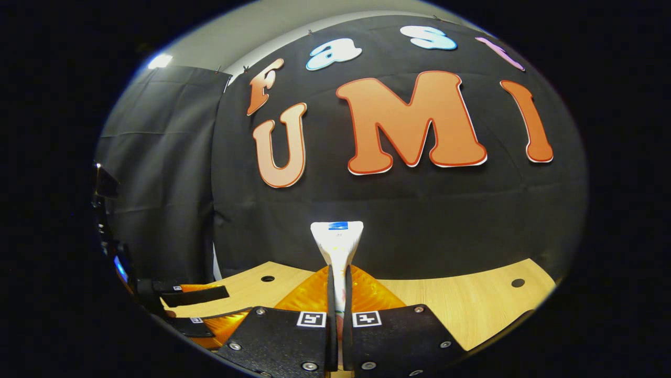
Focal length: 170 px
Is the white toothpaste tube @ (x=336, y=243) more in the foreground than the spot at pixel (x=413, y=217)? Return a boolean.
true

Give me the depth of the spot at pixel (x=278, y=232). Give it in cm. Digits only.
62.5

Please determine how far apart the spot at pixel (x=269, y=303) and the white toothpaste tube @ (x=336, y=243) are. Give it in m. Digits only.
0.421

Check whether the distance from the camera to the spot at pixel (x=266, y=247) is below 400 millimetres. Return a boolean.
false

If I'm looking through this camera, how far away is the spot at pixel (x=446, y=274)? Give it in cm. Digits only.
36.6

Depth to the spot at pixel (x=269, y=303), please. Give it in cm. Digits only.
35.9

